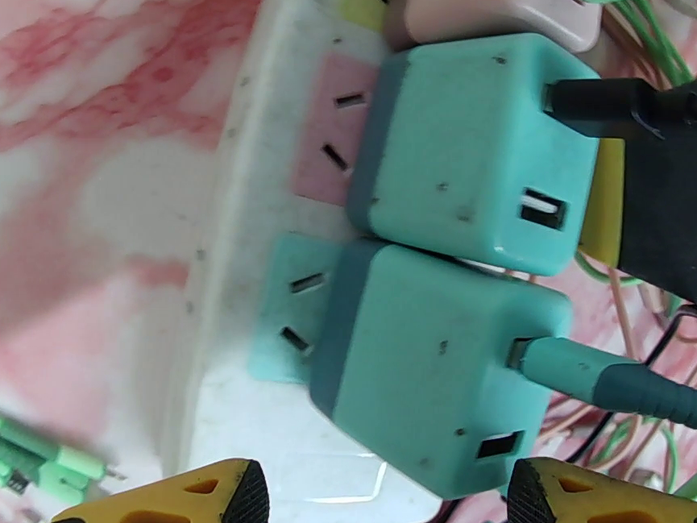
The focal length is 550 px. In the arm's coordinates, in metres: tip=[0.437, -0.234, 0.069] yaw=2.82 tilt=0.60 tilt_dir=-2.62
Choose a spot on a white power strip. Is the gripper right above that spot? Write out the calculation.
White power strip: at (259, 284)
Where the gripper would land: (304, 414)
Offset right in the picture ≈ -0.009 m
Offset up in the picture ≈ 0.031 m
Picture right, in the arm's axes = (cos(yaw), sin(yaw)) = (cos(2.82), sin(2.82)) = (-0.949, 0.316)
Picture up, in the arm's axes = (-sin(yaw), cos(yaw)) = (-0.316, -0.949)
Move = offset right · picture right + offset up · picture up = -0.009 · (-0.949, 0.316) + 0.031 · (-0.316, -0.949) = (-0.001, -0.032) m
Target = tip + move = (0.437, -0.234) + (-0.001, -0.032) = (0.436, -0.266) m
Distance to move = √((-0.001)² + (-0.032)²) = 0.032 m
Lined up (within 0.02 m)? 0.032 ≥ 0.02, so no
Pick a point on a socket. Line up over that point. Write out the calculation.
Socket: at (301, 266)
Where the gripper would land: (304, 414)
Offset right in the picture ≈ 0.000 m
Offset up in the picture ≈ 0.034 m
Picture right, in the arm's axes = (cos(yaw), sin(yaw)) = (cos(2.82), sin(2.82)) = (-0.949, 0.316)
Picture up, in the arm's axes = (-sin(yaw), cos(yaw)) = (-0.316, -0.949)
Move = offset right · picture right + offset up · picture up = 0.000 · (-0.949, 0.316) + 0.034 · (-0.316, -0.949) = (-0.011, -0.032) m
Target = tip + move = (0.437, -0.234) + (-0.011, -0.032) = (0.426, -0.266) m
Distance to move = √((-0.011)² + (-0.032)²) = 0.034 m
Lined up to begin with (within 0.02 m)? 0.034 ≥ 0.02, so no
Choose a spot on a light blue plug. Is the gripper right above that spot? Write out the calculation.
Light blue plug: at (462, 168)
Where the gripper would land: (304, 414)
Offset right in the picture ≈ 0.016 m
Offset up in the picture ≈ 0.054 m
Picture right, in the arm's axes = (cos(yaw), sin(yaw)) = (cos(2.82), sin(2.82)) = (-0.949, 0.316)
Picture up, in the arm's axes = (-sin(yaw), cos(yaw)) = (-0.316, -0.949)
Move = offset right · picture right + offset up · picture up = 0.016 · (-0.949, 0.316) + 0.054 · (-0.316, -0.949) = (-0.032, -0.046) m
Target = tip + move = (0.437, -0.234) + (-0.032, -0.046) = (0.405, -0.280) m
Distance to move = √((-0.032)² + (-0.046)²) = 0.056 m
Lined up (within 0.02 m)? 0.056 ≥ 0.02, so no
